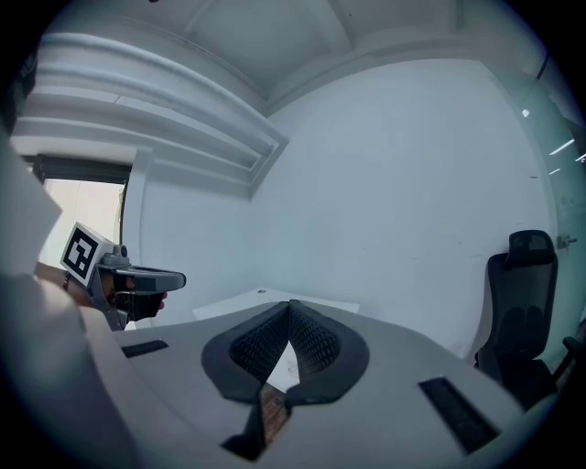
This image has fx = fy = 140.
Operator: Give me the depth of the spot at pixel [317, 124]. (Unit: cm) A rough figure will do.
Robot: about 92 cm
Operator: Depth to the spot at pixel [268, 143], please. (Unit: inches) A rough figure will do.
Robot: about 45 in
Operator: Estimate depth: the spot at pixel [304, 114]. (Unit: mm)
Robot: about 982 mm
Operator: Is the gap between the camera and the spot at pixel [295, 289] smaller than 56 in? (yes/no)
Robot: yes
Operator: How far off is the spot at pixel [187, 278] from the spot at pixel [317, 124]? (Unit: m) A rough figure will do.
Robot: about 1.50 m
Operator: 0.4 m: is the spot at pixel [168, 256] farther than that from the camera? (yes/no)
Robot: yes
